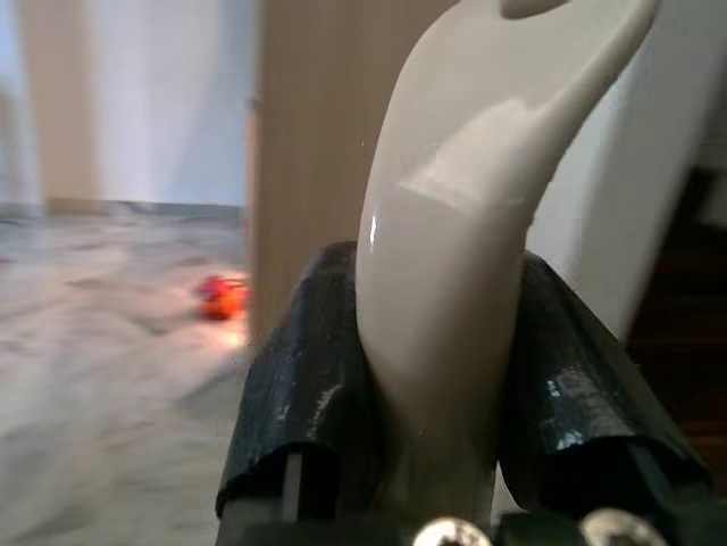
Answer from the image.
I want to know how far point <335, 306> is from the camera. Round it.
around 6 cm

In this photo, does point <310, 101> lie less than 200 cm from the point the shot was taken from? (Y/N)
Y

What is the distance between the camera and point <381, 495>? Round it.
around 6 cm

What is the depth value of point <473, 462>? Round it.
around 6 cm

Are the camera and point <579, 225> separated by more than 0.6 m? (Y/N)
Y

